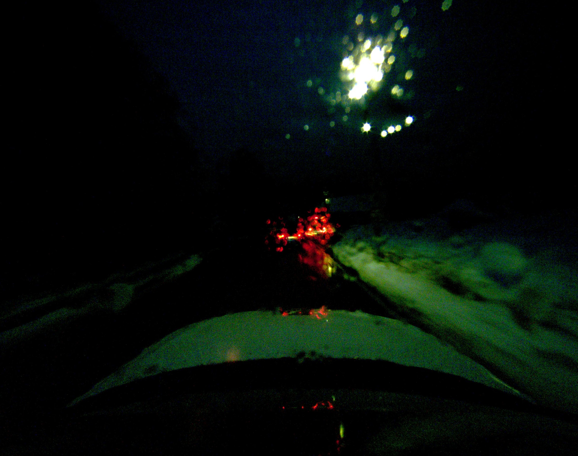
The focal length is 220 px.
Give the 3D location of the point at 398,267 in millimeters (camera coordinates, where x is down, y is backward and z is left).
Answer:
(1147, -6100, -2977)

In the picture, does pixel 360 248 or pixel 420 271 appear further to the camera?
pixel 360 248

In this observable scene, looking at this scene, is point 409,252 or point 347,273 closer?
point 347,273

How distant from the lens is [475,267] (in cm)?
512

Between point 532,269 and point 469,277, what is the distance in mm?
1722

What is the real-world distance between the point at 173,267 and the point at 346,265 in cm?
765

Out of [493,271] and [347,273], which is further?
[347,273]

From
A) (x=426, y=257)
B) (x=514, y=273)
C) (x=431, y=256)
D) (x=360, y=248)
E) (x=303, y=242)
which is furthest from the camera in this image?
(x=303, y=242)

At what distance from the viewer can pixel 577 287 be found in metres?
3.95

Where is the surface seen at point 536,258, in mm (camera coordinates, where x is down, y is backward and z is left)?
(865, -5898, -6630)

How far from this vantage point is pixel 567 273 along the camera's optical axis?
4572mm

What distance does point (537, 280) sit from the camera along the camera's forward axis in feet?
14.5

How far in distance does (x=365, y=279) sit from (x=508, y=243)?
681cm

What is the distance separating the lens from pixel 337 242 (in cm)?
1757

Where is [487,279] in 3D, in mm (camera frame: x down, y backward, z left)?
(1093, -4542, -4090)

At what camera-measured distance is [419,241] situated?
1109 centimetres

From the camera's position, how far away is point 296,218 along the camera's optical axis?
2928 inches

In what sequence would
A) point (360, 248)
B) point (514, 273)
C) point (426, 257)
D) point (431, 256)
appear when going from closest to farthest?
point (514, 273)
point (426, 257)
point (431, 256)
point (360, 248)

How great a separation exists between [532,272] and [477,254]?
2.39 meters

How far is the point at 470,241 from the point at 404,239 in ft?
10.9

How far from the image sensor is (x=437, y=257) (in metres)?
7.08

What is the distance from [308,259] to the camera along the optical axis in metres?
10.2

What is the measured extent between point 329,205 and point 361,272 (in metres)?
66.4
